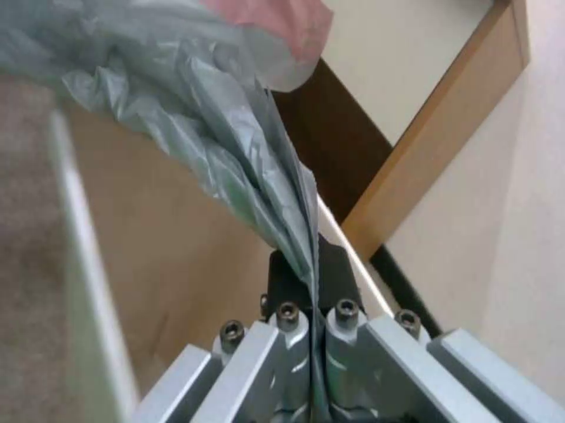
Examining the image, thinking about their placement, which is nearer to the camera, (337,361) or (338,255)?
(337,361)

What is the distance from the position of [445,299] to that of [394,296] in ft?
0.368

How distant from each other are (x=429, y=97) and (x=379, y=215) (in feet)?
0.609

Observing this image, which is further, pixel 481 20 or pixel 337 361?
pixel 481 20

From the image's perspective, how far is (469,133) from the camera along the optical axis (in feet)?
1.763

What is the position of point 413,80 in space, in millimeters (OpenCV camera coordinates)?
(153, -118, 334)

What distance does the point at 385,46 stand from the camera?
13.80 inches

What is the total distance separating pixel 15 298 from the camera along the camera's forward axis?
0.304m

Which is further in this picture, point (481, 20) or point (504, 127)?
point (504, 127)

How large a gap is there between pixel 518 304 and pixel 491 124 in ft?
0.876

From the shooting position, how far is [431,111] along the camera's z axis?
0.327 metres

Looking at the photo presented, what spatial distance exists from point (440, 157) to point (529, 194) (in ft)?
0.596

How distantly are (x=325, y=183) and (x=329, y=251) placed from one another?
57.6 centimetres

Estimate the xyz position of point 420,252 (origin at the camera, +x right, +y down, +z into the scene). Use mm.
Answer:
(318, 66, 659)

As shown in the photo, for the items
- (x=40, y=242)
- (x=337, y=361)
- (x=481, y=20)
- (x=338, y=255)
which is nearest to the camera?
(x=337, y=361)

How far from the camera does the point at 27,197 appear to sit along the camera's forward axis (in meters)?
0.362

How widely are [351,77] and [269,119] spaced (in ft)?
1.002

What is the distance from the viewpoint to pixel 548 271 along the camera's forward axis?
51.7cm

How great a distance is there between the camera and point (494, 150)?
54.9 cm

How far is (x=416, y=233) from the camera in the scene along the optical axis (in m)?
0.660

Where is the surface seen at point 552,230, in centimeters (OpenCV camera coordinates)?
(48.1, 2.2, 50.7)

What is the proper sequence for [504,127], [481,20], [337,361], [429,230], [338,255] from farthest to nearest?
[429,230], [504,127], [481,20], [338,255], [337,361]

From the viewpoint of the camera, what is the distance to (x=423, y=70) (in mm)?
326
